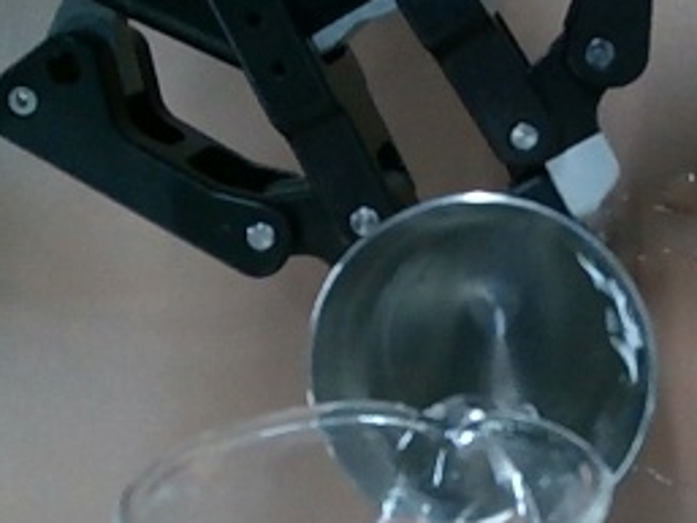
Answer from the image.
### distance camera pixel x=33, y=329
14.7 inches.

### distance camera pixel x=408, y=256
6.2 inches.

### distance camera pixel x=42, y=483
14.0 inches.

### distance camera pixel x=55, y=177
15.0 inches.

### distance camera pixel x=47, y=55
7.7 inches.

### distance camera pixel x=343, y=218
7.4 inches.

